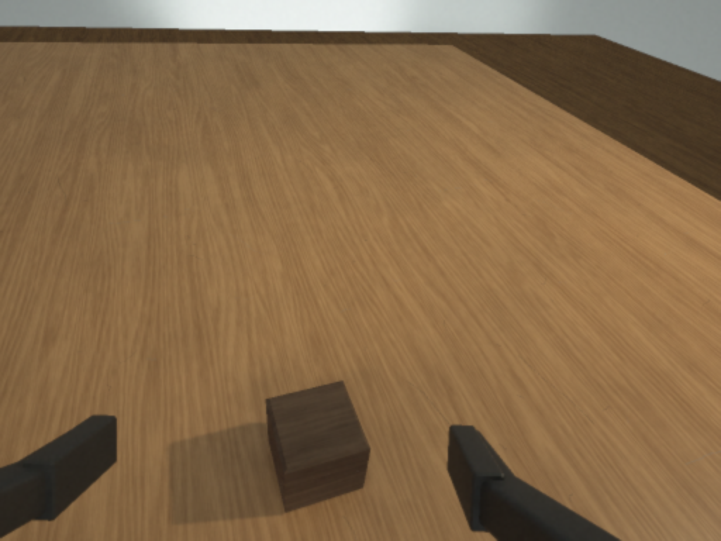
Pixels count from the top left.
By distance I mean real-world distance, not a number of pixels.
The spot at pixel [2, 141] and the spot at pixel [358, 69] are 41.0 centimetres apart.
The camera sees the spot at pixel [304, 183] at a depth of 37.1 centimetres.
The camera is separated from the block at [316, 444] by 16.5 centimetres.
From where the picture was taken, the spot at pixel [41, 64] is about 53.3 centimetres away.
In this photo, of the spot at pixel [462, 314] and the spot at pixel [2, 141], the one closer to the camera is the spot at pixel [462, 314].
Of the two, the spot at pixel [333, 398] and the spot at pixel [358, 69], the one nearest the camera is the spot at pixel [333, 398].
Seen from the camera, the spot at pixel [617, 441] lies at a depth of 21.3 centimetres.
